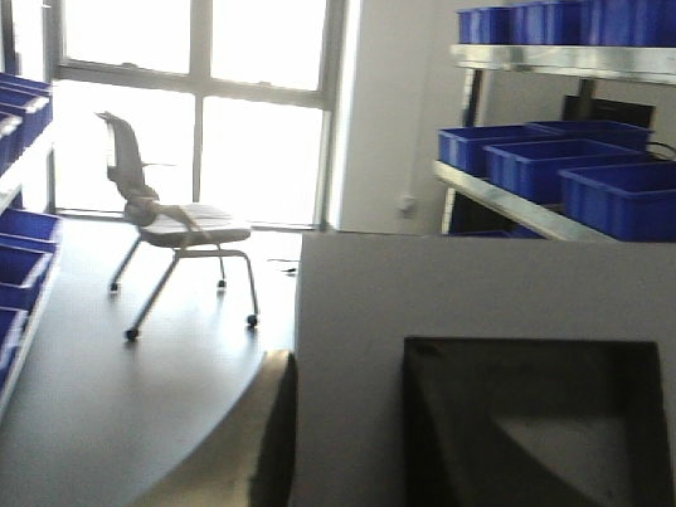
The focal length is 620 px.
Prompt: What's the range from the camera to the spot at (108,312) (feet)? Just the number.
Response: 8.9

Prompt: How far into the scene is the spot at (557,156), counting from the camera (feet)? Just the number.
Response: 8.0

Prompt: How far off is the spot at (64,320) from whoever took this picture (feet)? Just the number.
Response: 8.5

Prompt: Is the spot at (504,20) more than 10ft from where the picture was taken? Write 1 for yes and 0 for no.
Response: 0

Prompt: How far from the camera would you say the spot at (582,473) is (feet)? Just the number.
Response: 0.4

